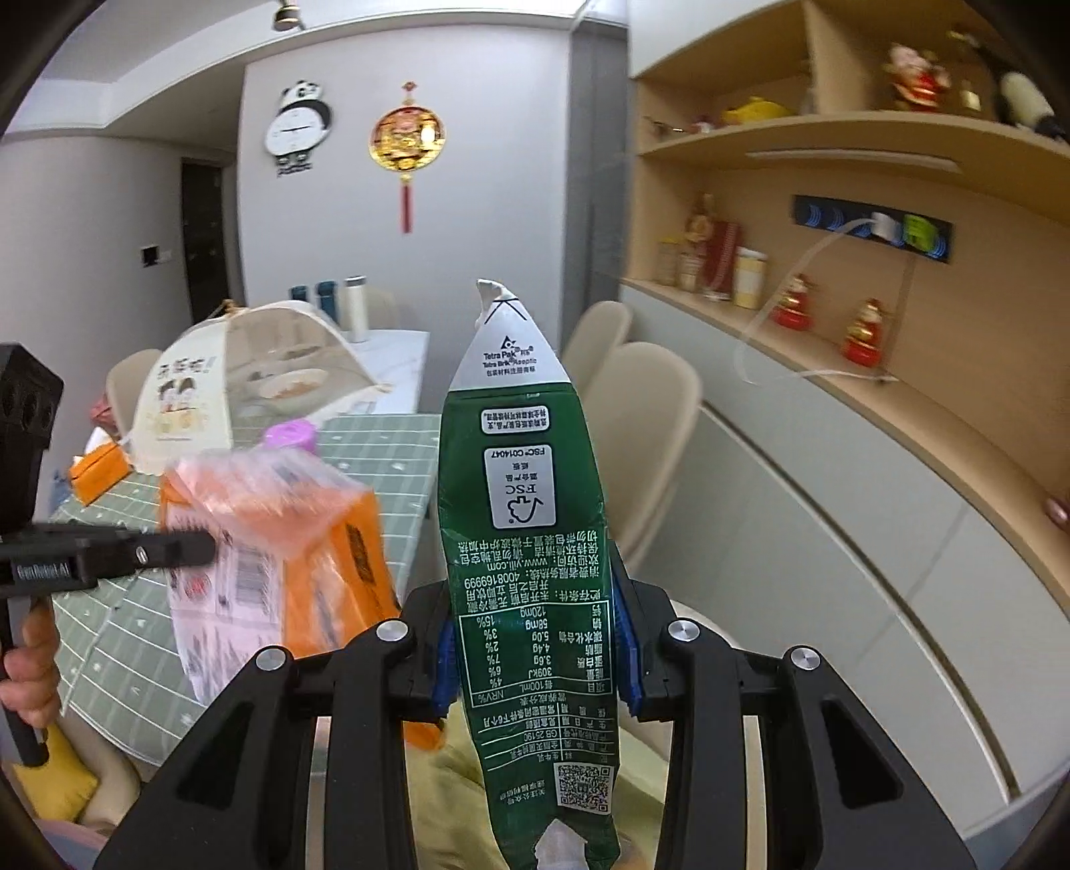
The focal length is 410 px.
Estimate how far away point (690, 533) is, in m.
1.02
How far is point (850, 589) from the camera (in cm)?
48.8
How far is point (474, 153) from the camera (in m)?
1.68
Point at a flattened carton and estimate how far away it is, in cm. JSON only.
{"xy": [529, 536], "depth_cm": 8.6}
